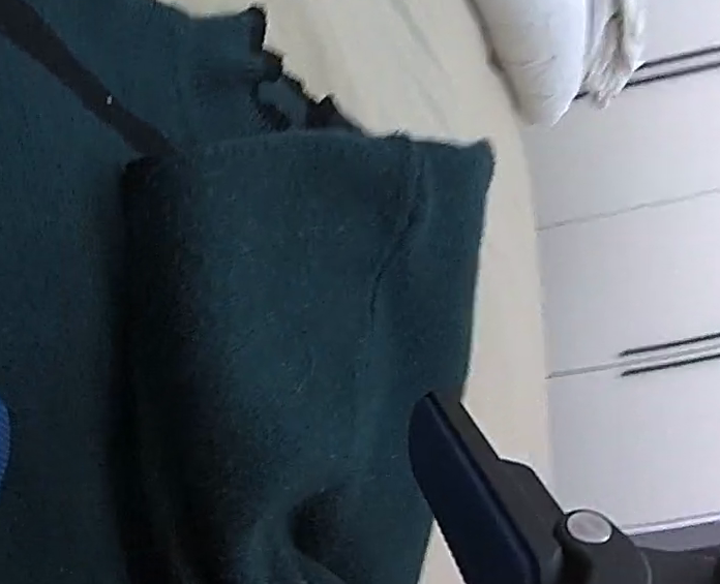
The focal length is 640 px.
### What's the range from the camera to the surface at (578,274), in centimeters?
It's about 207.5 cm away.

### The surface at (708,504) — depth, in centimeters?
180.3 cm, roughly.

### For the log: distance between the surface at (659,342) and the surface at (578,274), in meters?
Best guess: 0.365 m.

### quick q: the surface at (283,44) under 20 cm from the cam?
no

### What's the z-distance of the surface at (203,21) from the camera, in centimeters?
Around 21.9 cm.

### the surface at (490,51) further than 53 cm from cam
yes

